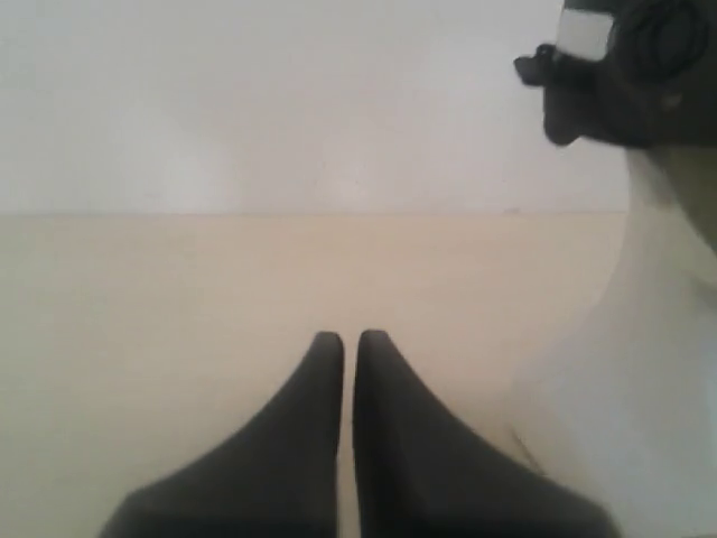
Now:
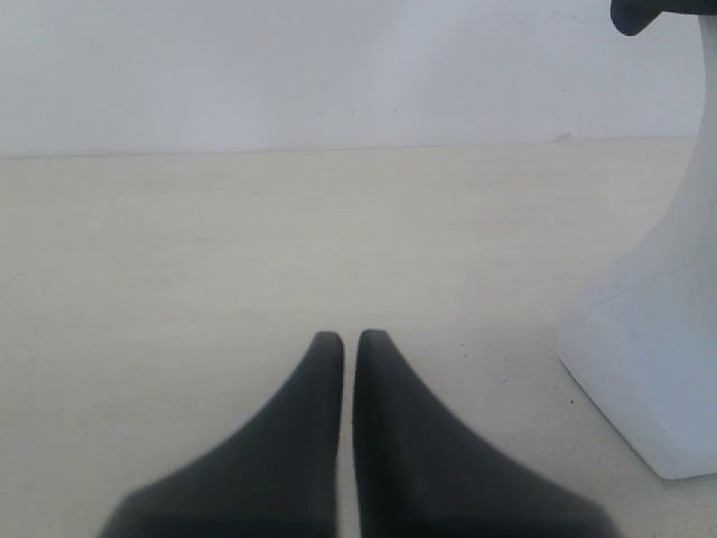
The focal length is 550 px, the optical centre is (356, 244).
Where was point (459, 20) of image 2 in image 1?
[418, 102]
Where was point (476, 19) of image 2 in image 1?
[433, 101]
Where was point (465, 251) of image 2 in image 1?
[421, 321]
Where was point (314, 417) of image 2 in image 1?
on the gripper
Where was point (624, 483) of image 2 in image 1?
out of view
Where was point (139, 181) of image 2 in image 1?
[101, 243]
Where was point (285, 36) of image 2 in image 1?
[253, 110]
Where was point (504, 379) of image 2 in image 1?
hidden
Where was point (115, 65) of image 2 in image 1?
[84, 131]
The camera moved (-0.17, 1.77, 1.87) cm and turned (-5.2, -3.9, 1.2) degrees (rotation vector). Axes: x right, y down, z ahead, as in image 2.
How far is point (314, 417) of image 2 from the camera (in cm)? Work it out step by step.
Same point in image 1: it moves with the camera, so can't triangulate
Depth by eye ≈ 7.9 cm
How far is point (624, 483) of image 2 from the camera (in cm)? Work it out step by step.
Same point in image 1: out of view, so can't triangulate
Depth by eye ≈ 30.7 cm
